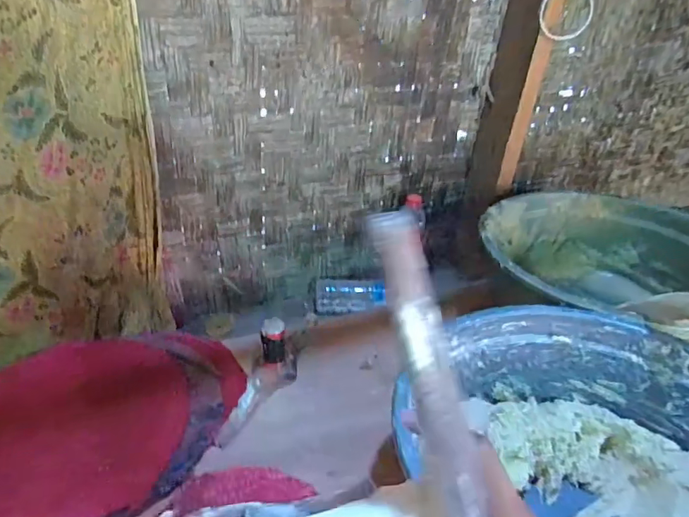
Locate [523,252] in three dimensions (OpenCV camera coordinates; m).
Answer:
(0.365, -0.012, 1.049)

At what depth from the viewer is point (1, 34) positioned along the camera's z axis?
0.561m

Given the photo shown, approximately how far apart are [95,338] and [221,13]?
60.4 centimetres

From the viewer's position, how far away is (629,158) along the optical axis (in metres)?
1.367

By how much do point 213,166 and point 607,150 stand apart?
1.021 meters

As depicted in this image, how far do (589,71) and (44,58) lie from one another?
1.097m

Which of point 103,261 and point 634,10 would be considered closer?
point 103,261

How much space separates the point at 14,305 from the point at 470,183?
0.965 meters

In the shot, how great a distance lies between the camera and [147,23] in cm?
72.2

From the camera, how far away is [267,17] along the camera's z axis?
791 mm

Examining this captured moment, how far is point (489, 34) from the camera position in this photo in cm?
99.3

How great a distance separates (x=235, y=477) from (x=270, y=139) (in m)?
0.596

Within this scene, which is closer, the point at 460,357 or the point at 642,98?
the point at 460,357

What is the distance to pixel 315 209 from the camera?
104.6 cm

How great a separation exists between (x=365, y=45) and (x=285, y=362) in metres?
0.594

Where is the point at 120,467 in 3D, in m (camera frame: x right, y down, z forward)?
(-0.302, 0.281, 0.622)

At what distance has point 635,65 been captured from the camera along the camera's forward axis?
118.7 centimetres

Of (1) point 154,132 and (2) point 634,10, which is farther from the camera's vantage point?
(2) point 634,10

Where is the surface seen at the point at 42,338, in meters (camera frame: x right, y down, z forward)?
(-0.537, 0.143, 0.801)

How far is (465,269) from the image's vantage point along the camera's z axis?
1.236 metres

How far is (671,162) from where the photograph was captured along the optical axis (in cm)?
148.5

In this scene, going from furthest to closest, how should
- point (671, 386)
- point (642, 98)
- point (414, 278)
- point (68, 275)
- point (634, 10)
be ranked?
point (642, 98), point (634, 10), point (68, 275), point (671, 386), point (414, 278)

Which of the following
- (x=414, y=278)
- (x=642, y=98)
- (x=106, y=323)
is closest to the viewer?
(x=414, y=278)
